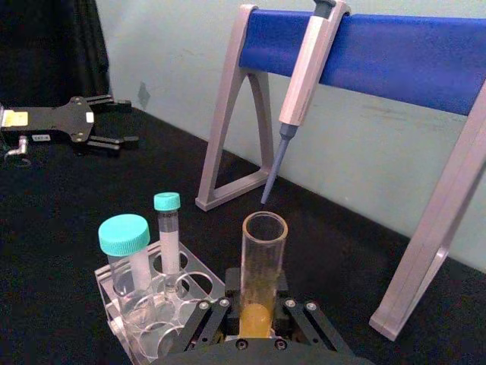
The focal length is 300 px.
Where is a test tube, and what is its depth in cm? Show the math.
Pixel: (165, 201)
Edges: (167, 192), (167, 292)
Apparent size = 292 − 192 = 100 px
Real size ≈ 8.3 cm
Distance from the camera = focal length × real size ÷ apparent size = 300 × 8.3 ÷ 100 = 24.9 cm
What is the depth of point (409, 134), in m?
0.380
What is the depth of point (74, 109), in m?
0.381
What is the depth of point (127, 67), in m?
0.839
